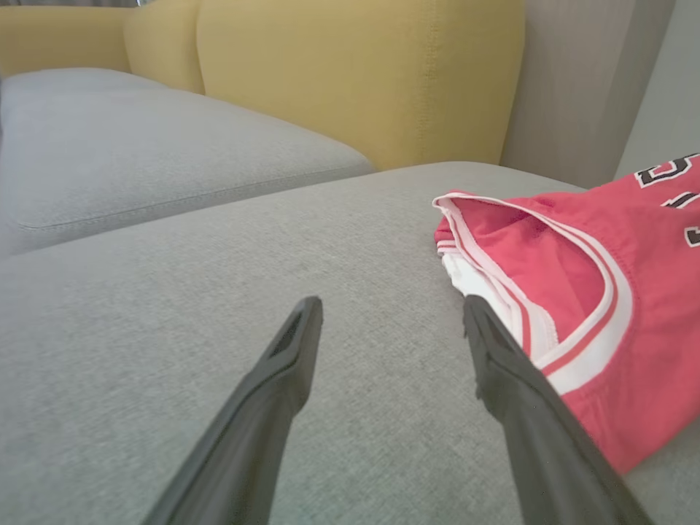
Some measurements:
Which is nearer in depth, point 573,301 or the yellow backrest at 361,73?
point 573,301

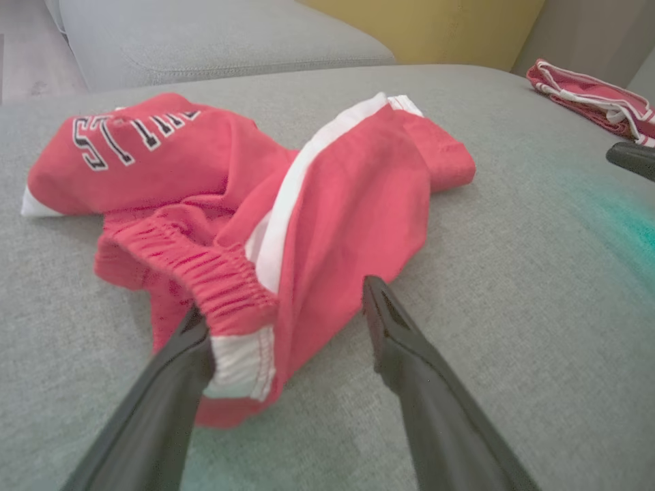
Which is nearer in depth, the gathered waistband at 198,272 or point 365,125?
the gathered waistband at 198,272

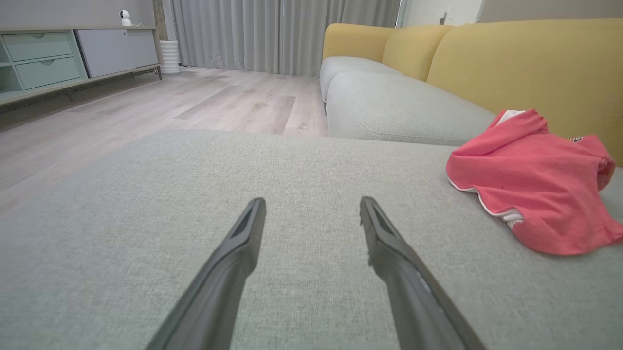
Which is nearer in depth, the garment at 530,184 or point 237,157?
the garment at 530,184

